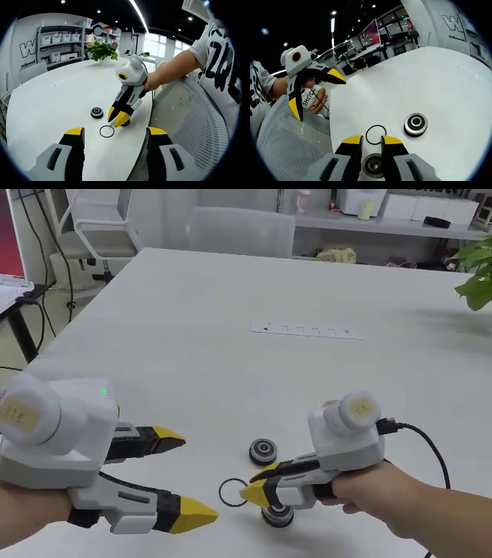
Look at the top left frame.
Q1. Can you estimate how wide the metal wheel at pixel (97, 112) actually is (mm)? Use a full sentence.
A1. The span of the metal wheel at pixel (97, 112) from edge to edge is 42 millimeters.

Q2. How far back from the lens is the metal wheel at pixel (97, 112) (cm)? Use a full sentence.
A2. The depth of the metal wheel at pixel (97, 112) is 25 centimeters.

